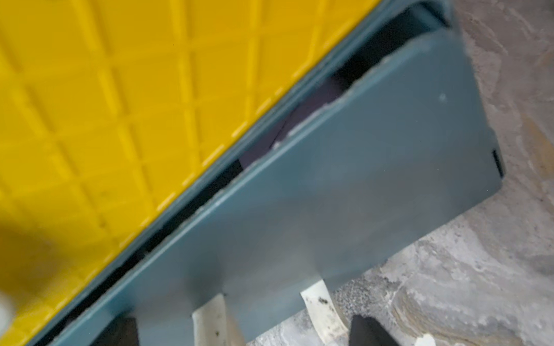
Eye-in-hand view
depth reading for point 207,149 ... 6.1 cm
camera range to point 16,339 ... 8.9 cm
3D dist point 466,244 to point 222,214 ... 14.4 cm
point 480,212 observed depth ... 17.6 cm
